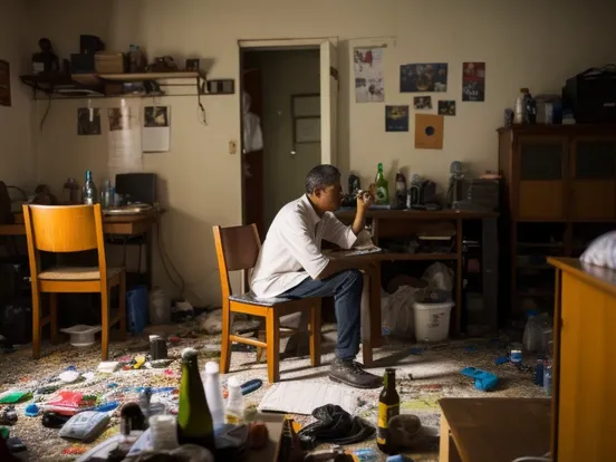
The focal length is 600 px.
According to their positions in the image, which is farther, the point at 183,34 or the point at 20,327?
the point at 183,34

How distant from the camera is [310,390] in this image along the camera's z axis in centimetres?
281

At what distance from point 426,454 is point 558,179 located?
2.62m

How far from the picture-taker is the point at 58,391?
2.79 meters

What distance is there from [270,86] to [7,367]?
12.6ft

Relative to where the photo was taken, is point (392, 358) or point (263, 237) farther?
point (263, 237)

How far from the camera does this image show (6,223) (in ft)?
12.9

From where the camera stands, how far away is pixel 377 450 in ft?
7.19

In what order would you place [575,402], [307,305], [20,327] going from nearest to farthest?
1. [575,402]
2. [307,305]
3. [20,327]

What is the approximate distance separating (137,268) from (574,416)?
3.91 meters

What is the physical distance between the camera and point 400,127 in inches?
177

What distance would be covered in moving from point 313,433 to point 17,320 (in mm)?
2281

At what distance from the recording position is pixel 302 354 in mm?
3474

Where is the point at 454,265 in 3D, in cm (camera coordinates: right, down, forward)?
(100, 23, 415)

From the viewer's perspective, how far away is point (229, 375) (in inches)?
121

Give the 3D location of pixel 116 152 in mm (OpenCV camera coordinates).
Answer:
(-1494, -615, 4584)

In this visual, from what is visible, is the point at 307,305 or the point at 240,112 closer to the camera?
the point at 307,305

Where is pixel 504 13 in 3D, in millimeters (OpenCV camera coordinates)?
(1432, -1583, 4429)

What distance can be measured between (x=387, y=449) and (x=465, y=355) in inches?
57.2

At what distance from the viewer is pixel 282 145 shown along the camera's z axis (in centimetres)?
605

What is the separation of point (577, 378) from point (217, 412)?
0.86 meters

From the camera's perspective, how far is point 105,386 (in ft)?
9.41

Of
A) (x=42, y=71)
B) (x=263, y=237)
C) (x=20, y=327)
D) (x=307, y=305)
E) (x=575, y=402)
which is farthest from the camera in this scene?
(x=263, y=237)
